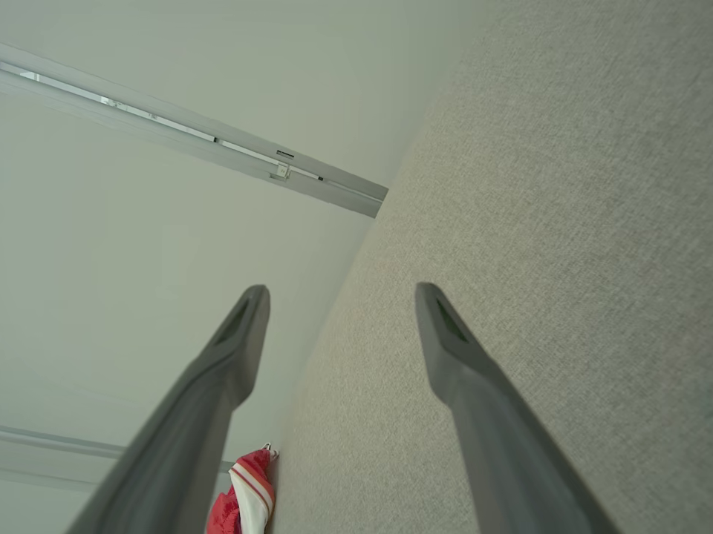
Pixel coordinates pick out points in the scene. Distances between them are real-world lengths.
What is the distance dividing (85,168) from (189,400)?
29.17 inches

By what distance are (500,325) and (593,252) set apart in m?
0.063

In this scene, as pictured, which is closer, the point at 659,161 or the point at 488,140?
the point at 659,161

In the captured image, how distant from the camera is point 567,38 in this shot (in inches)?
9.34

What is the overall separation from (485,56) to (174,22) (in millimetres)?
501

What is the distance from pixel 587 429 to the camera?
0.164 m

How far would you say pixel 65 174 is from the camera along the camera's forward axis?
24.22 inches

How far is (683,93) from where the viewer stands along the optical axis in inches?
6.44

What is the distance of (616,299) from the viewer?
0.168 meters

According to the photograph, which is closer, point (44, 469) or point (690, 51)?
point (690, 51)

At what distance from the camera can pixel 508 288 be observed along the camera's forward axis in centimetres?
22.2

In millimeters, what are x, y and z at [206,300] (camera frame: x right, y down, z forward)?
(-336, 74, 793)

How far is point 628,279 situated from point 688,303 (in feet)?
0.081

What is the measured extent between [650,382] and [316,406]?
0.364m

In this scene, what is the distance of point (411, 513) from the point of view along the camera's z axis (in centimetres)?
24.5

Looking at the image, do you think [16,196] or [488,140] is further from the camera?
[16,196]

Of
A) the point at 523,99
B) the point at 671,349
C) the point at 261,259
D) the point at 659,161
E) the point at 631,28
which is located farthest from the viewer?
the point at 261,259

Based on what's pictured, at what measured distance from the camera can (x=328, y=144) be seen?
66.1 cm

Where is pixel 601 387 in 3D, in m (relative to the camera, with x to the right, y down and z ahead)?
(0.105, 0.052, 0.164)

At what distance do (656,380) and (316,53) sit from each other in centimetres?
62.2

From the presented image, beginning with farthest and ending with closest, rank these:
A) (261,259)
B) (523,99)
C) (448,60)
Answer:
(261,259) → (448,60) → (523,99)

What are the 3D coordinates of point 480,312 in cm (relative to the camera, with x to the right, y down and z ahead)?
(7.8, 2.9, 23.6)

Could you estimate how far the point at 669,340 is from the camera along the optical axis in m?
0.146
